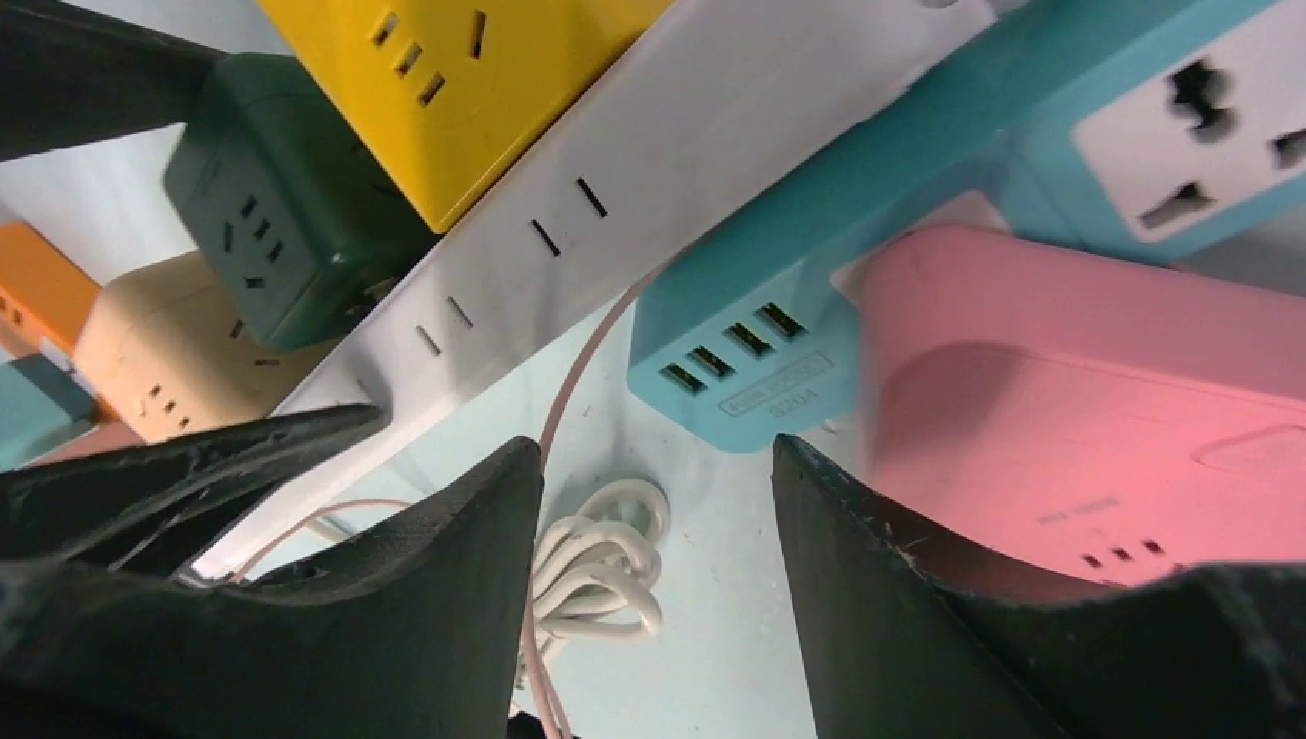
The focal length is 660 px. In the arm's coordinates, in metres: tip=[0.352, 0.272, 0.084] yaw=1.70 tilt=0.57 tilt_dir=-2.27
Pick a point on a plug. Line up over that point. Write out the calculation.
Plug: at (170, 354)
Spot straight below the gripper: (693, 400)
Error right in the image ≈ -0.142 m
Error up in the image ≈ 0.004 m
Image right, in the arm's axes = (cos(yaw), sin(yaw)) = (cos(1.70), sin(1.70)) = (-0.129, 0.992)
Image up, in the arm's axes = (-sin(yaw), cos(yaw)) = (-0.992, -0.129)
Move = error right × image right + error up × image up = -0.142 × (-0.129, 0.992) + 0.004 × (-0.992, -0.129) = (0.014, -0.141) m
New position = tip + move = (0.352, 0.272) + (0.014, -0.141) = (0.366, 0.131) m
Length of the move = √(0.014² + (-0.141)²) = 0.142 m
Lined up already (within 0.02 m)? 0.142 ≥ 0.02, so no
